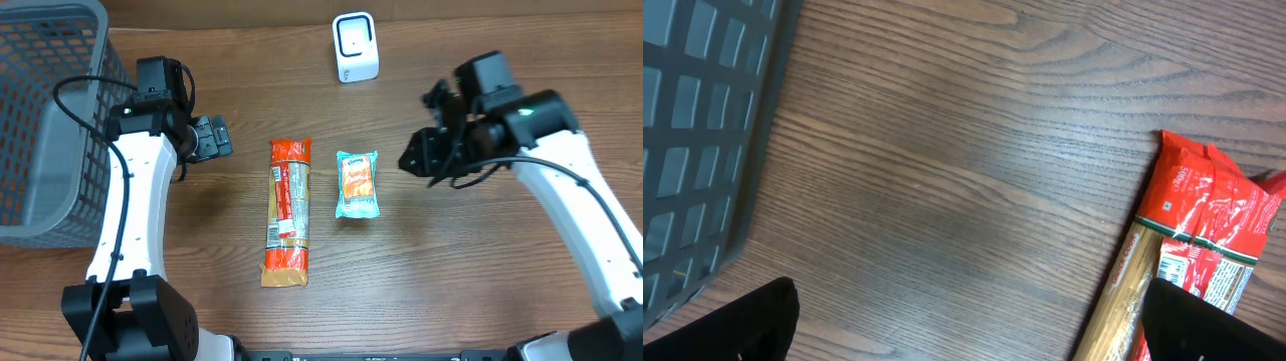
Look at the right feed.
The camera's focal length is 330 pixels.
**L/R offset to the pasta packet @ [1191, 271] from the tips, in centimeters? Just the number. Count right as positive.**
14.6

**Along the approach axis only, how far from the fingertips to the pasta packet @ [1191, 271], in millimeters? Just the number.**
91

